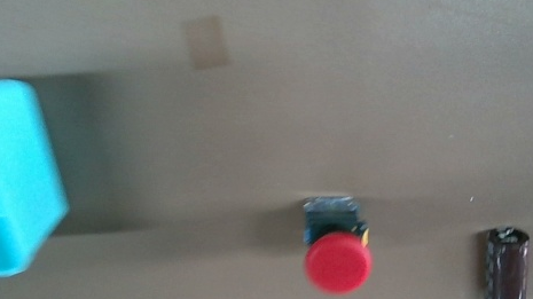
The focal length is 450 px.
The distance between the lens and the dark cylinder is 31.2 centimetres.
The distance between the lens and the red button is 25.4 centimetres.
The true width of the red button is 3.8 centimetres.
